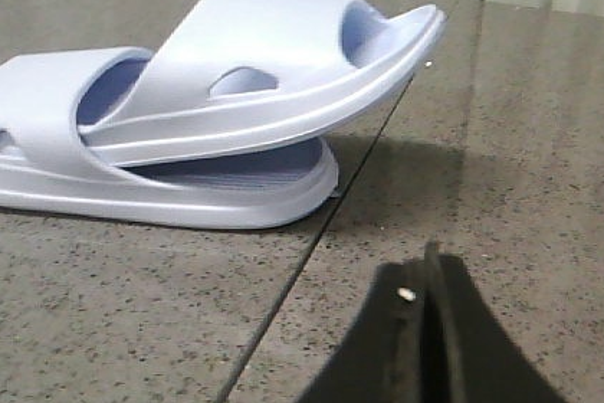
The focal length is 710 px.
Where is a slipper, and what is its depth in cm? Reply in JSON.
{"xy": [263, 69], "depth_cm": 32.1}
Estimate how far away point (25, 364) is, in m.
0.267
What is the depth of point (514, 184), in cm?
41.2
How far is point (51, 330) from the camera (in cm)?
28.4
